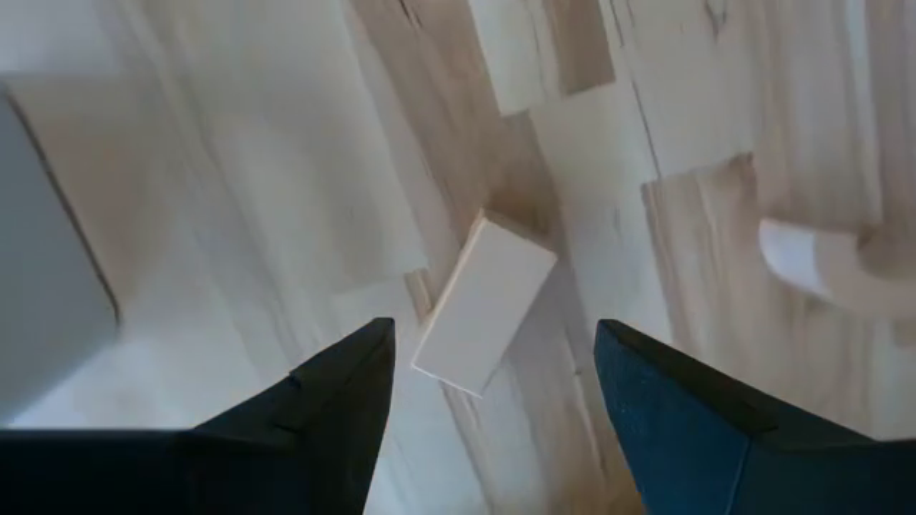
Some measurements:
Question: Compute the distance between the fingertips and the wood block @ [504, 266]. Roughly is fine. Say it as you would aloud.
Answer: Five centimetres.

